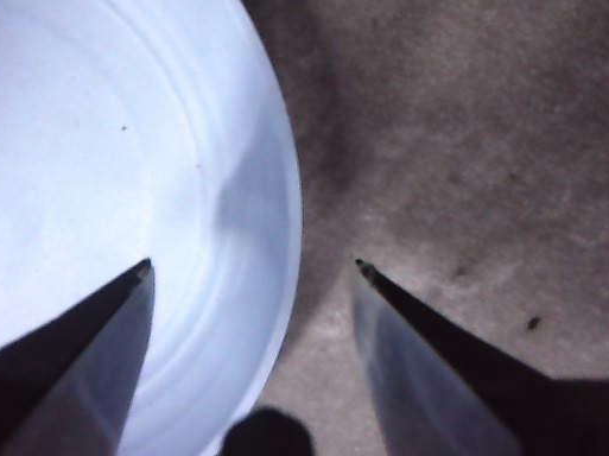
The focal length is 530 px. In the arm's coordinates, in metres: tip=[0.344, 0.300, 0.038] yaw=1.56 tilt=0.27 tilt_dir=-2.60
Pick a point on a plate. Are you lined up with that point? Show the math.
Plate: pixel (80, 118)
Where the gripper would land: (260, 270)
Error right in the image ≈ -0.054 m
Error up in the image ≈ 0.036 m
Image right, in the arm's axes = (cos(yaw), sin(yaw)) = (cos(1.56), sin(1.56)) = (0.011, 1.000)
Image up, in the arm's axes = (-sin(yaw), cos(yaw)) = (-1.000, 0.011)
Move = error right × image right + error up × image up = -0.054 × (0.011, 1.000) + 0.036 × (-1.000, 0.011) = (-0.037, -0.054) m
New position = tip + move = (0.344, 0.300) + (-0.037, -0.054) = (0.307, 0.246) m
Distance to move = √((-0.037)² + (-0.054)²) = 0.065 m
Lined up (within 0.02 m)? 0.065 ≥ 0.02, so no
